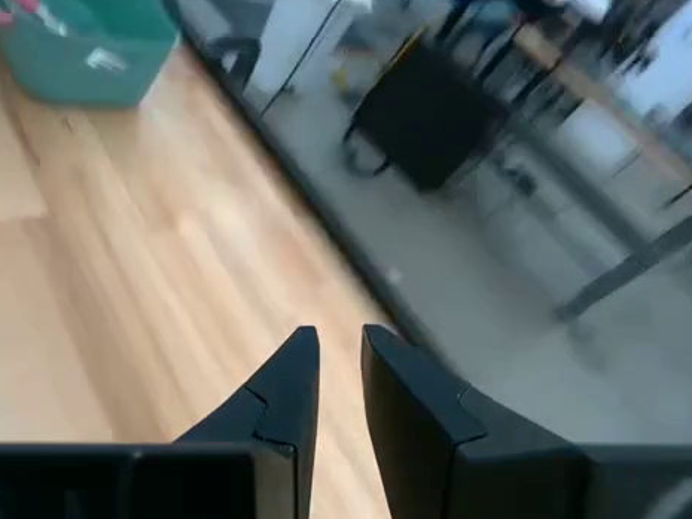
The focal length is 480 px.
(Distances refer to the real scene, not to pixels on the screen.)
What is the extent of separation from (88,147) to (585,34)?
2.930 metres

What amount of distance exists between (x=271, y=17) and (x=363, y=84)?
1.096 meters

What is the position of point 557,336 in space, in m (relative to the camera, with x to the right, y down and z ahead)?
(1.056, 0.391, 2.539)

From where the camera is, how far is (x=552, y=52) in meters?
2.451

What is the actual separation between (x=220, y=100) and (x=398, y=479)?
562mm

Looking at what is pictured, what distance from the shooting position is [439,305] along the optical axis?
215.7 centimetres

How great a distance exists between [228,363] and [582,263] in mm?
3290

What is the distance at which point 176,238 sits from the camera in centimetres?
39.7

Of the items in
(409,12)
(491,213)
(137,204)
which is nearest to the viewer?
(137,204)

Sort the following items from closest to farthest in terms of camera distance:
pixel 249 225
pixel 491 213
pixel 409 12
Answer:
pixel 249 225, pixel 491 213, pixel 409 12

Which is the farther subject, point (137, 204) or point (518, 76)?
point (518, 76)

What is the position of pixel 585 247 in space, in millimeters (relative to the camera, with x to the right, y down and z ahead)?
(1505, -75, 3205)

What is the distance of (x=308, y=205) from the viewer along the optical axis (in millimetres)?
526

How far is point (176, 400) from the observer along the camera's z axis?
0.310 metres

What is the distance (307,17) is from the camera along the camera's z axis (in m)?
2.149

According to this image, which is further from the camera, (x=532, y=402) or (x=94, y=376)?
(x=532, y=402)

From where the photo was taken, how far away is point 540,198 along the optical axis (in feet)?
10.241

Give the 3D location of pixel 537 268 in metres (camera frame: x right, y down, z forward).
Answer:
(1.103, 0.052, 2.916)

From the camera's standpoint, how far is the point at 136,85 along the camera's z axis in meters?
0.440

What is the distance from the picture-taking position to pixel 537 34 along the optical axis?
8.374ft

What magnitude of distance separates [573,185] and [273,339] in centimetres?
251.5

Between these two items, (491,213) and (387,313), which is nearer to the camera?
(387,313)

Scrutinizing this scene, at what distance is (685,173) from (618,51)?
0.985 meters
